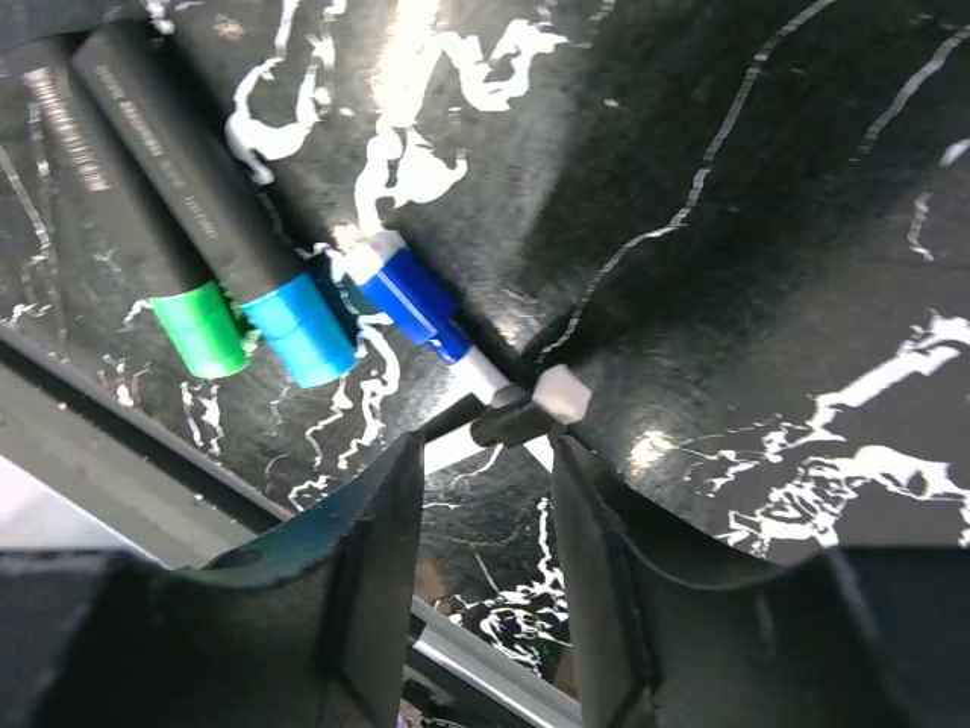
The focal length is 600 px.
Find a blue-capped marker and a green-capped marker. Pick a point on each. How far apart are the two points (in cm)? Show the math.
Blue-capped marker: pixel (187, 163), depth ≈ 15.5 cm
Green-capped marker: pixel (197, 322), depth ≈ 19.5 cm
Difference across the image ≈ 4.2 cm
Depth difference = 19.5 - 15.5 = 4.0 cm
Distance = √(difference across the image² + depth difference²) = √(4.2² + 4.0²) = 5.8 cm
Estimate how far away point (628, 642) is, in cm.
6.6
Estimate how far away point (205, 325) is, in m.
0.197
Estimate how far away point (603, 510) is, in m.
0.095
